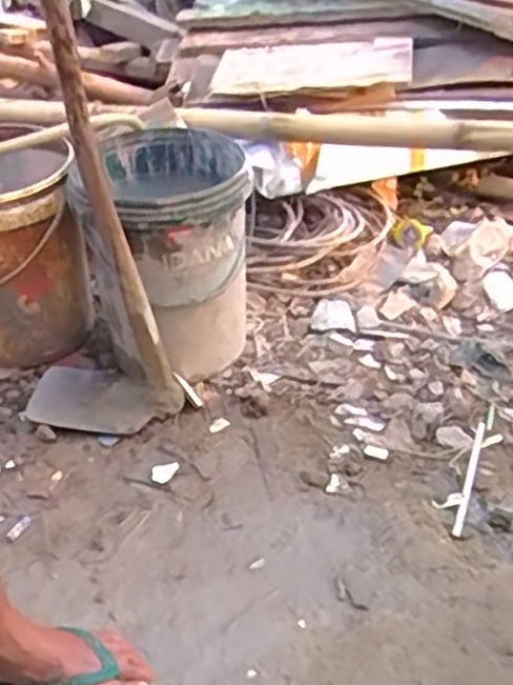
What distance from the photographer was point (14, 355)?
56.72 inches

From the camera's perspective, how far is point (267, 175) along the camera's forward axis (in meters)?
1.725

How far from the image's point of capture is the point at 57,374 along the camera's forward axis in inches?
55.77

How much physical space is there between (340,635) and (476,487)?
0.363 m

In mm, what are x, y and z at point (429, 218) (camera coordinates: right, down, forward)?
(411, -290, 1878)

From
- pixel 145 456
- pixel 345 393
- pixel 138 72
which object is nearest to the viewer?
pixel 145 456

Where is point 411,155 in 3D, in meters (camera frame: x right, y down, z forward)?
(0.343, -0.409, 1.763)

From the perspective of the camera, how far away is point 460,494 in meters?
1.219

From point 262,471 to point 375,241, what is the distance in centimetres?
70.2

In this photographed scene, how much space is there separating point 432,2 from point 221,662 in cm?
164.1

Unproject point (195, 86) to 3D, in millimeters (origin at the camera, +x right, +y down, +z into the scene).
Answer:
(-158, -647, 2041)

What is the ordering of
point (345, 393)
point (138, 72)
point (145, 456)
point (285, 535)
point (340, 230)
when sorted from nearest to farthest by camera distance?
point (285, 535), point (145, 456), point (345, 393), point (340, 230), point (138, 72)

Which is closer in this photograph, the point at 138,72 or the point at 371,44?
the point at 371,44

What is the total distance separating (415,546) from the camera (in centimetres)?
113.7

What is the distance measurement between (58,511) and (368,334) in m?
0.696

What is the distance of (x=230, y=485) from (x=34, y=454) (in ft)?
1.144

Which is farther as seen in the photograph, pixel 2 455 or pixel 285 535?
pixel 2 455

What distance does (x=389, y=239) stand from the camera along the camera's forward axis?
1828 millimetres

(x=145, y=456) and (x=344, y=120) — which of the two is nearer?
(x=145, y=456)

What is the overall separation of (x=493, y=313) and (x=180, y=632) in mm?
951

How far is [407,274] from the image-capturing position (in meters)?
1.689

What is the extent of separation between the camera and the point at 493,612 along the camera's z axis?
41.14 inches

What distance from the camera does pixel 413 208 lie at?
74.79 inches
